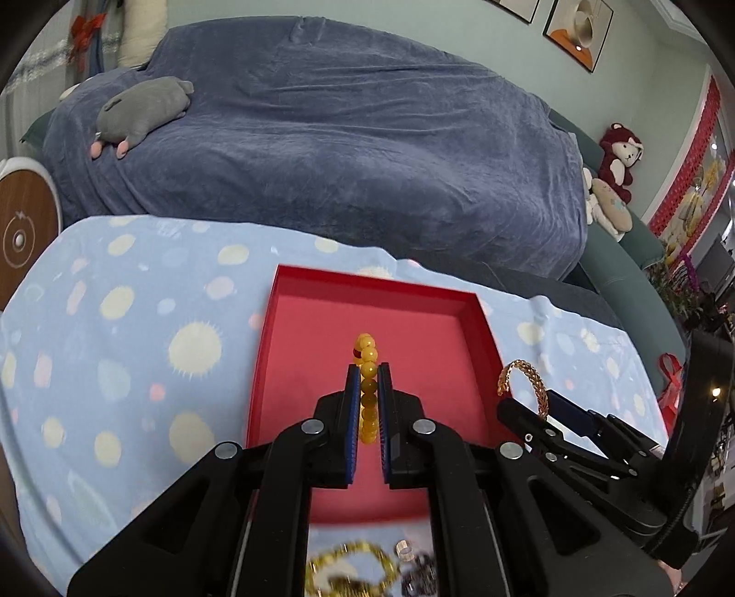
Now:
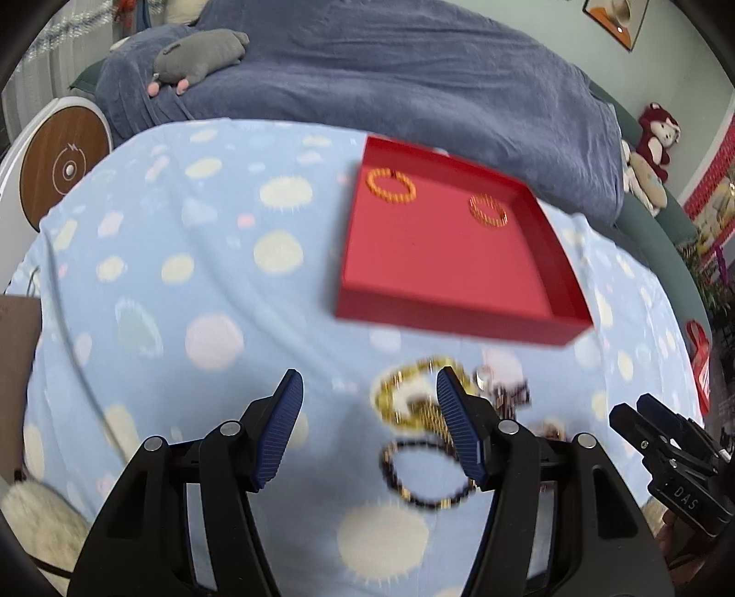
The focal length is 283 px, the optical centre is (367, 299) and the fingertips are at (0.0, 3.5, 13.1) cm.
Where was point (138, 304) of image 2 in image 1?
[85, 482]
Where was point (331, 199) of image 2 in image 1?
[241, 357]
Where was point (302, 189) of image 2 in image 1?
[210, 344]
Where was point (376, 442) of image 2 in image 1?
out of view
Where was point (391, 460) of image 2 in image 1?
out of view
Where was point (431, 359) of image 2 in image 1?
[347, 544]
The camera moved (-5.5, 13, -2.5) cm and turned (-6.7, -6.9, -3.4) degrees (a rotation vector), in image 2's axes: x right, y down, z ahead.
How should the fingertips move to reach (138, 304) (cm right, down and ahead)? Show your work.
In image 1: (85, 482)
Lens distortion: too large to triangulate
Estimated depth: about 18.4 cm
Right of the camera: about -19.6 cm
Down from the camera: about 0.5 cm
From the fingertips = (right, down, depth) - fingertips = (-19.6, 0.5, 18.4) - (0.0, 3.5, 13.1) = (-19.6, -3.0, 5.3) cm
Between the fingers? no
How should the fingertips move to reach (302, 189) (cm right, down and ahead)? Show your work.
In image 1: (210, 344)
Lens distortion: too large to triangulate
Estimated depth: about 30.1 cm
Right of the camera: about -7.5 cm
Down from the camera: about -12.5 cm
From the fingertips = (right, down, depth) - fingertips = (-7.5, -12.5, 30.1) - (0.0, 3.5, 13.1) = (-7.5, -16.0, 17.0) cm
Between the fingers? no
